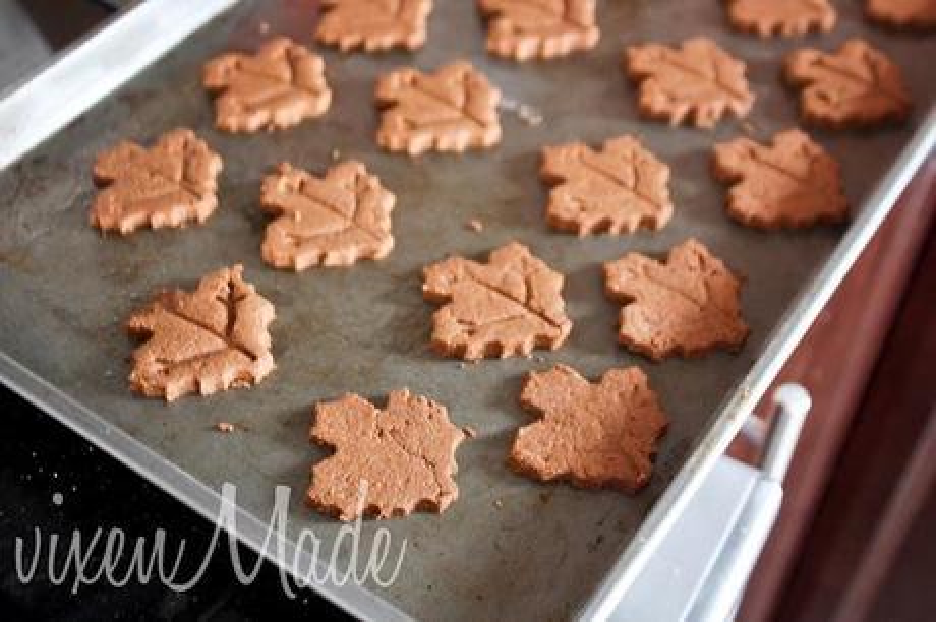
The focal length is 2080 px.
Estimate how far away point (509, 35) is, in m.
0.84
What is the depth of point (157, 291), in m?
0.73
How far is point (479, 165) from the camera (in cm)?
79.5
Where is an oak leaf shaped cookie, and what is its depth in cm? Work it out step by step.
Location: (589, 429)
Endpoints: (517, 431), (666, 427)
Apparent size = √((666 - 517)² + (431 - 427)²) = 149 px
True size ≈ 5.0 cm
Depth = focal length · true size / apparent size = 2080 · 5.0 / 149 = 69.8 cm
